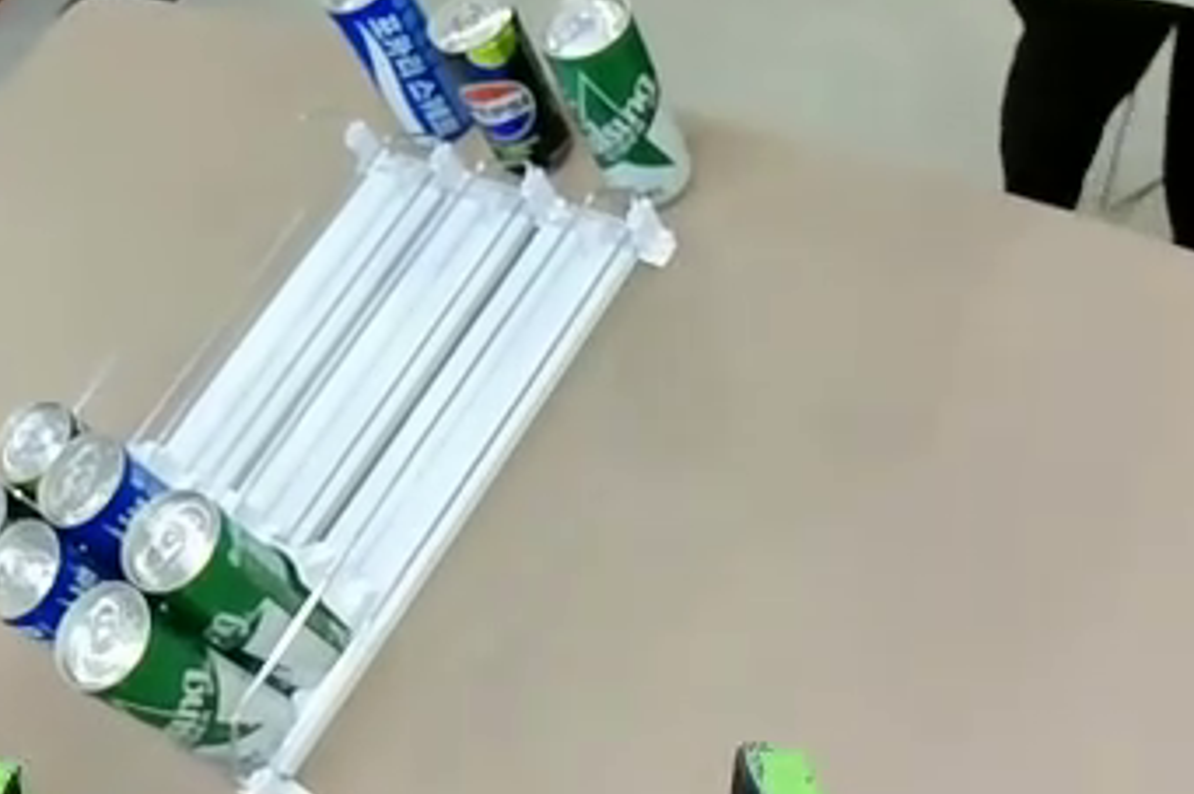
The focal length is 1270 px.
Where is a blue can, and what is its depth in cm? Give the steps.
Position in the image: (96, 487)
Edges: (68, 539), (135, 464)
Apparent size = √((135 - 68)² + (539 - 464)²) = 101 px
Real size ≈ 4.9 cm
Depth = focal length × real size / apparent size = 1270 × 4.9 / 101 = 61.6 cm
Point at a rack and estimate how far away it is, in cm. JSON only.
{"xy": [397, 365], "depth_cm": 73.7}
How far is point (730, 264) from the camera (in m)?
0.682
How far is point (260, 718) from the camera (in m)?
0.610
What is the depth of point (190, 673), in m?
0.562
